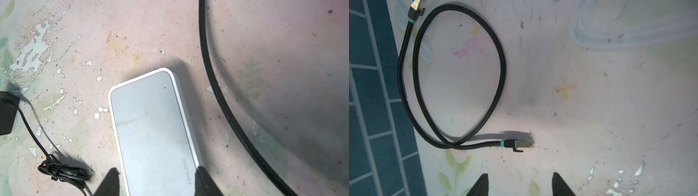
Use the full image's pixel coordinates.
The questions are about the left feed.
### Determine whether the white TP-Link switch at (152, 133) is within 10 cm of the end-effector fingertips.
yep

